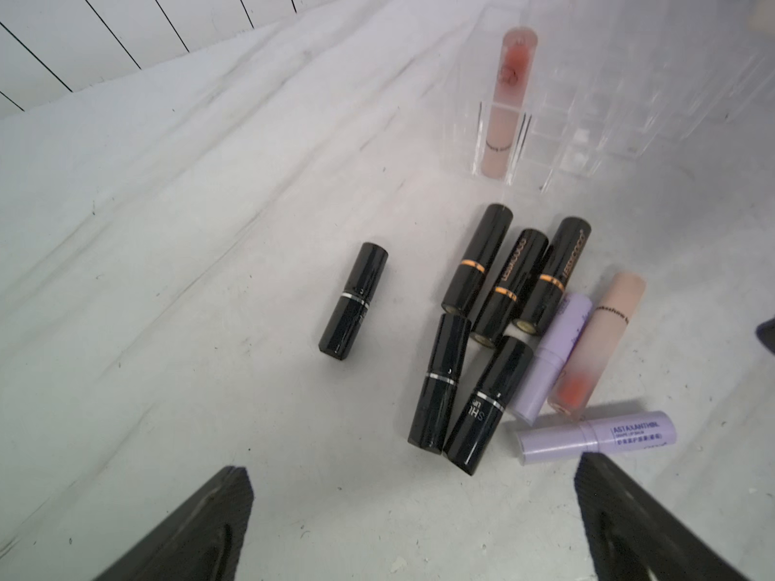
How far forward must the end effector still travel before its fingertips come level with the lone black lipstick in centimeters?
12.3
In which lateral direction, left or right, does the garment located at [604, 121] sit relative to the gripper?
garment not found
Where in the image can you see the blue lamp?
not in this picture
